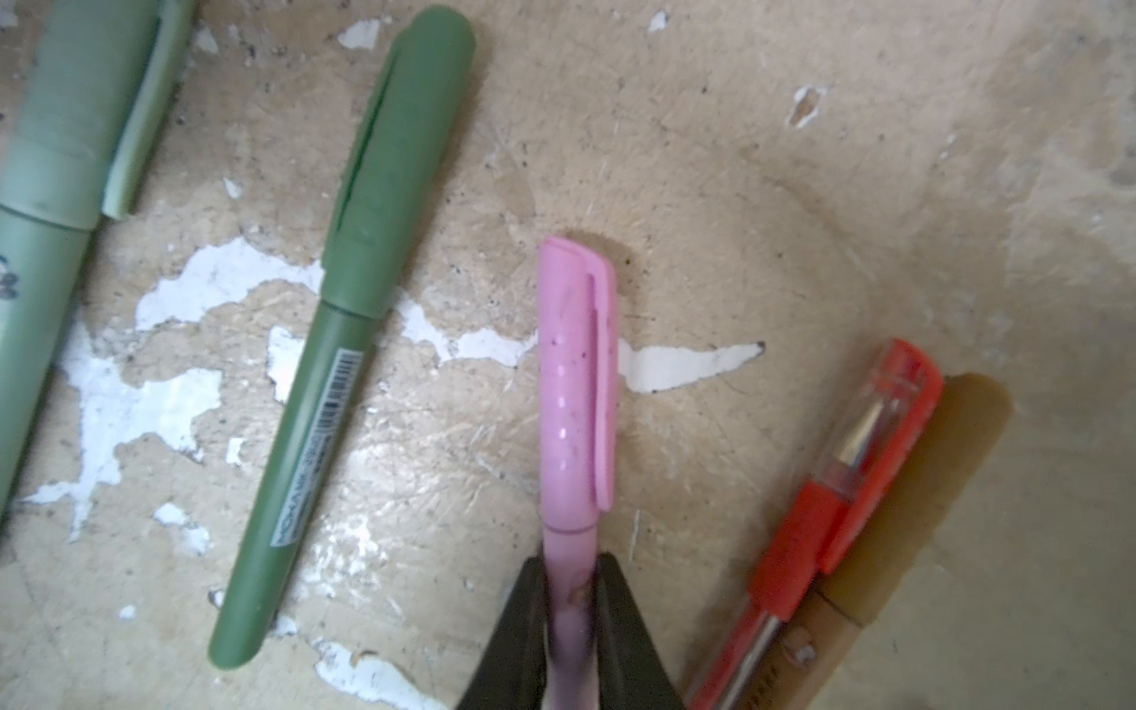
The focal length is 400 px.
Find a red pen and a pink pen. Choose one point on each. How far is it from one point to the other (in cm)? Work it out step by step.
Red pen: at (893, 405), depth ≈ 8.8 cm
Pink pen: at (577, 274), depth ≈ 7.8 cm
Difference across the image ≈ 7.4 cm
Depth difference = 8.8 - 7.8 = 1.0 cm
Distance = √(difference across the image² + depth difference²) = √(7.4² + 1.0²) = 7.5 cm
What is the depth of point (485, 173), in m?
0.089
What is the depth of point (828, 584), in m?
0.092
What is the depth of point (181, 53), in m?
0.084
